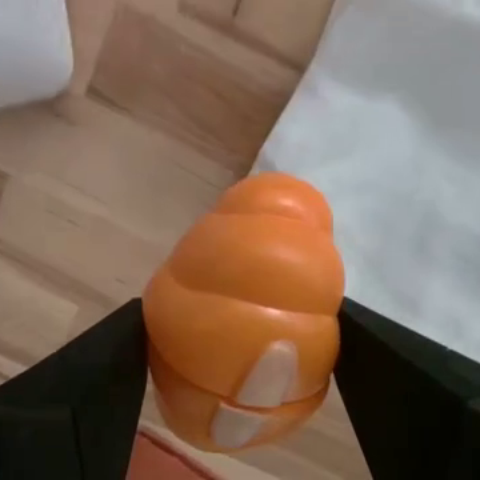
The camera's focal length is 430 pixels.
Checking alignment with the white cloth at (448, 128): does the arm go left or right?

right

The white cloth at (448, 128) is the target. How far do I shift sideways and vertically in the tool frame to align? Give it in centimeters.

right by 8.0cm / up by 3.9cm

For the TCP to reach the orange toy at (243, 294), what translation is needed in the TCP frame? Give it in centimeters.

left by 0.3cm / up by 1.8cm / back by 2.3cm

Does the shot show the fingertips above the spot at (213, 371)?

yes

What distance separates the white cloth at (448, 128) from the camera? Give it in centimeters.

around 16.0cm

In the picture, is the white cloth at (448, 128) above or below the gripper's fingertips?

above

